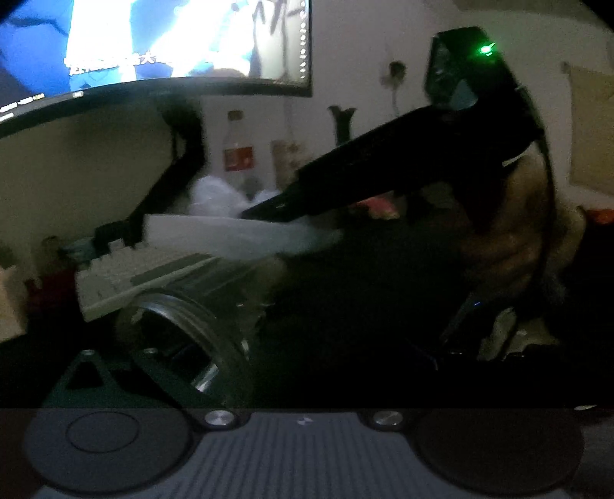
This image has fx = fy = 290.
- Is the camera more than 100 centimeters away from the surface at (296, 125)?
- No
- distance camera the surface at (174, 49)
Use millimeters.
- 274 millimeters
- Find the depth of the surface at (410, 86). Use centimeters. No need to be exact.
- 112 centimeters
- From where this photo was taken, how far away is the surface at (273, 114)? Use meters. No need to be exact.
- 0.70 meters
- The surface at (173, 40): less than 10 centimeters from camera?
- No
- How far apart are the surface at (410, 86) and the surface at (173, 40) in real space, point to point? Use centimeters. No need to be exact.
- 123 centimeters
